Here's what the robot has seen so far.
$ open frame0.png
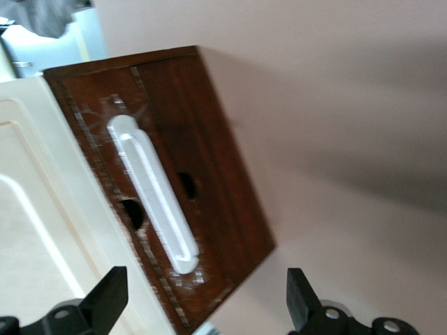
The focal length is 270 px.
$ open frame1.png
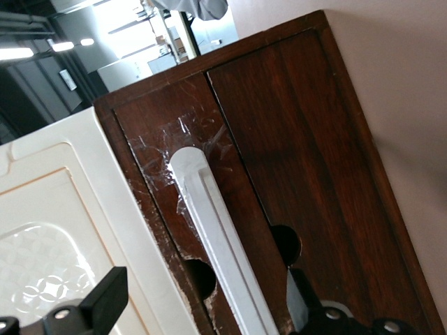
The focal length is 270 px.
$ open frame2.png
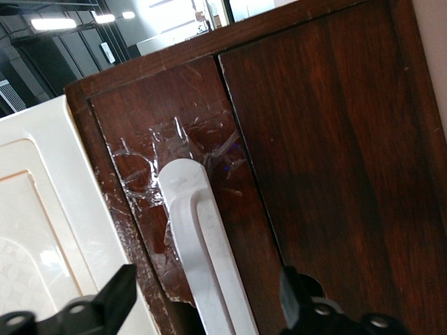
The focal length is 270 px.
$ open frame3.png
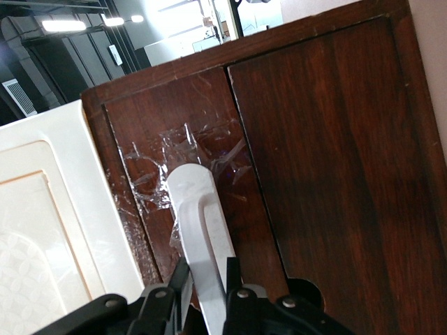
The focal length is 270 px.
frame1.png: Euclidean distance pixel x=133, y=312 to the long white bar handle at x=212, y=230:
4.5 in.
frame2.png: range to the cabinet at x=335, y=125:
6.4 in.
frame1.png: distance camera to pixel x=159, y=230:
9.1 in.
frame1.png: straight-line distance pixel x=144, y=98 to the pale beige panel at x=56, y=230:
5.2 in.
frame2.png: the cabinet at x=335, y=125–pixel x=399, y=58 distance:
2.1 in.
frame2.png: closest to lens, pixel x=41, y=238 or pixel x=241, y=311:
Pixel x=241, y=311.
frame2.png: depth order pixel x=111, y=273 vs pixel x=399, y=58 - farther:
Pixel x=111, y=273.
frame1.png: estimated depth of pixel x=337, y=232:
9.7 in.
